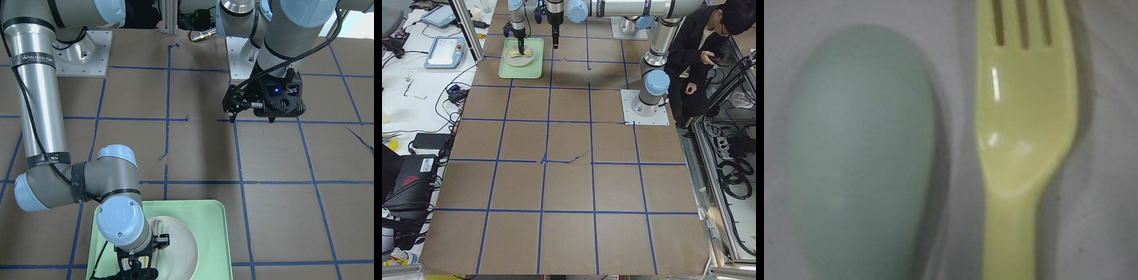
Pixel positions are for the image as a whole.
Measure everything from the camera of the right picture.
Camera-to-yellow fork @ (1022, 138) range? 13.9 cm
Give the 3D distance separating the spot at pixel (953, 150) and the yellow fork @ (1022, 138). 2.0 cm
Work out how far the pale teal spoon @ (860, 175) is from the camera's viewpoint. 14.6 cm
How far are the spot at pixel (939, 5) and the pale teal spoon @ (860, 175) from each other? 4.5 cm
